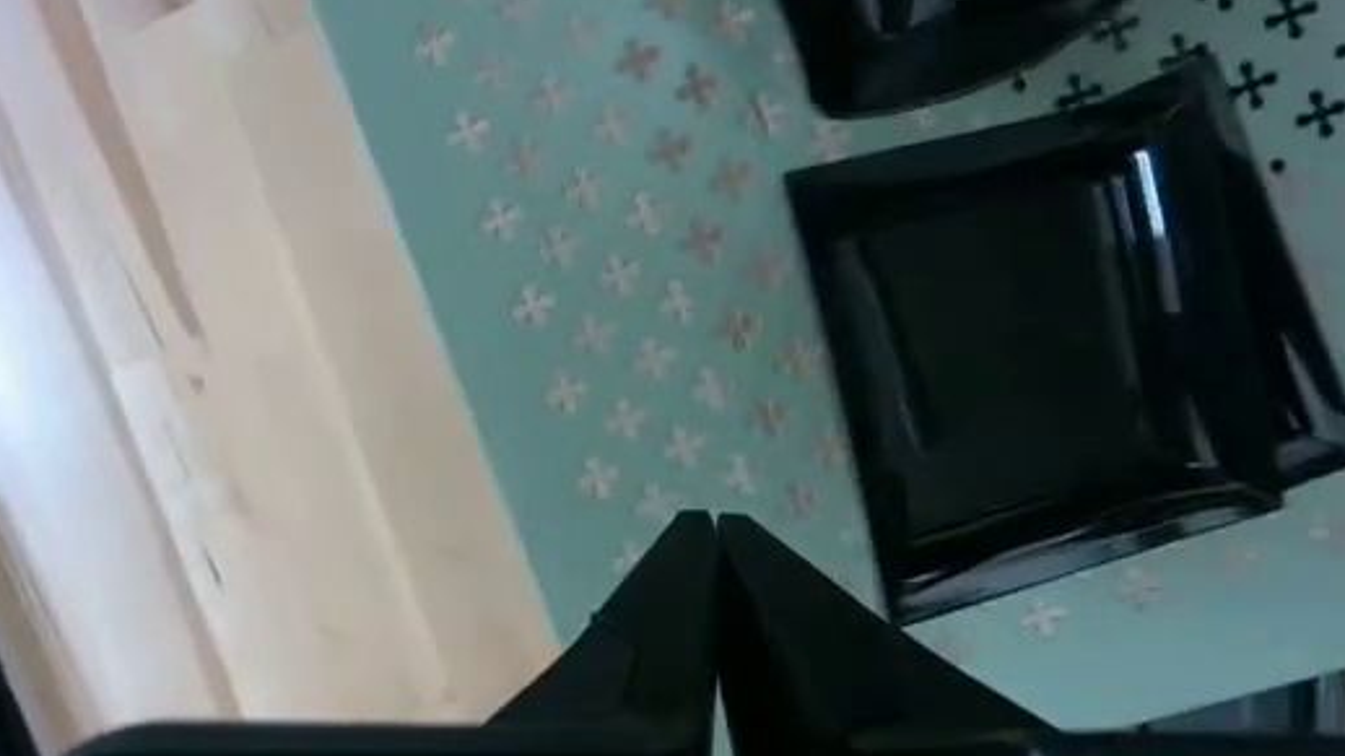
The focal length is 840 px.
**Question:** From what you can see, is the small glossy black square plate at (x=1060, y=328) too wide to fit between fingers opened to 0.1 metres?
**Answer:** No.

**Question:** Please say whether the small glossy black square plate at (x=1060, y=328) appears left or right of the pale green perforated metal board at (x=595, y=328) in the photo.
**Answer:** Right.

